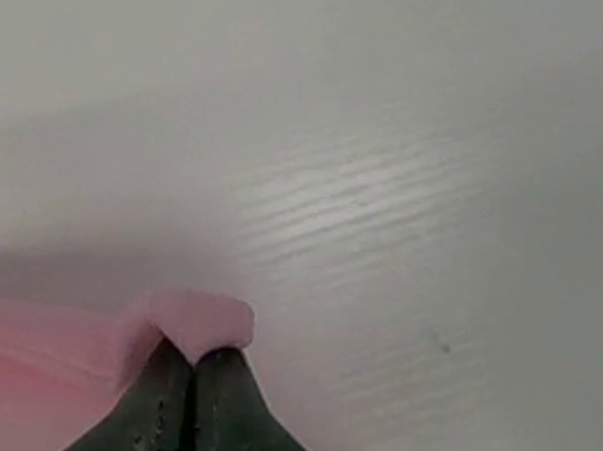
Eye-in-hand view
Quick one: depth of point column 157, row 282?
1) 2.7 in
2) 4.3 in
3) 10.3 in
4) 6.6 in
3
Report the depth value at point column 124, row 433.
1) 5.8 in
2) 3.9 in
3) 2.6 in
2
Let me know the depth of point column 88, row 259.
1) 10.3 in
2) 19.5 in
1
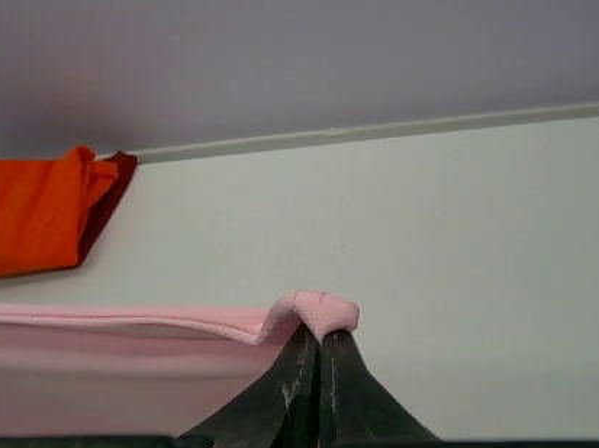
Quick one: depth of point column 431, row 237?
1) 27.5 in
2) 51.2 in
3) 14.8 in
1
Report the depth value at point column 255, row 395.
1) 6.2 in
2) 3.7 in
2
Let me know the depth of point column 373, row 232.
1) 6.8 in
2) 28.8 in
3) 14.0 in
4) 59.3 in
2
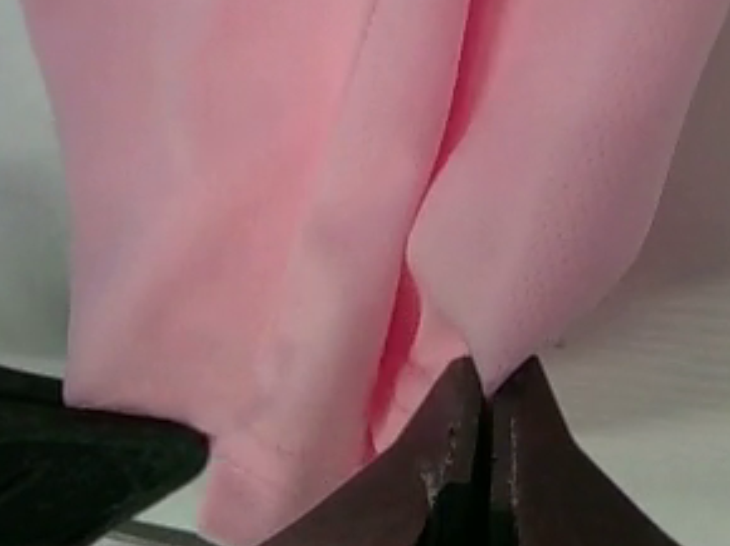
Quick one: depth of point column 658, row 11?
1) 6.3 in
2) 13.8 in
1
Report the depth value at point column 237, row 366.
1) 15.6 in
2) 9.3 in
2
Let me know the depth of point column 245, row 421.
1) 2.6 in
2) 4.9 in
3) 18.0 in
4) 9.4 in
4
